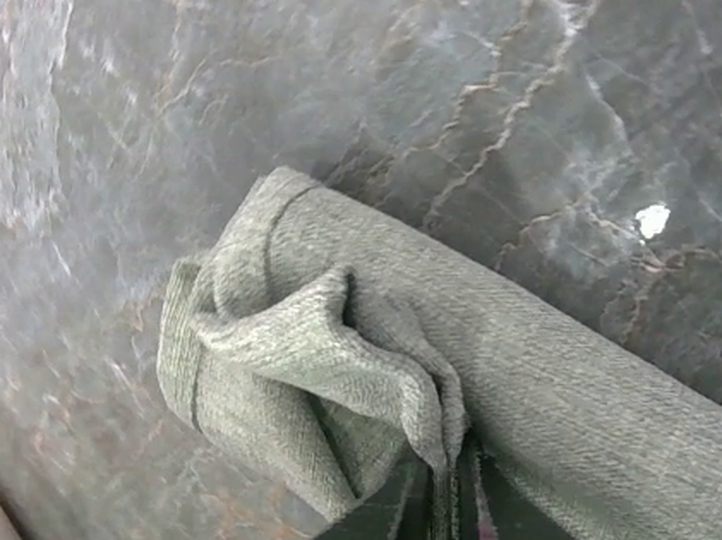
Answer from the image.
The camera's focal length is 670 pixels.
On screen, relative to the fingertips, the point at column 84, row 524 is lower.
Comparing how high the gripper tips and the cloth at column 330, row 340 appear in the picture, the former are lower.
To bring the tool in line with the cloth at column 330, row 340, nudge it left.
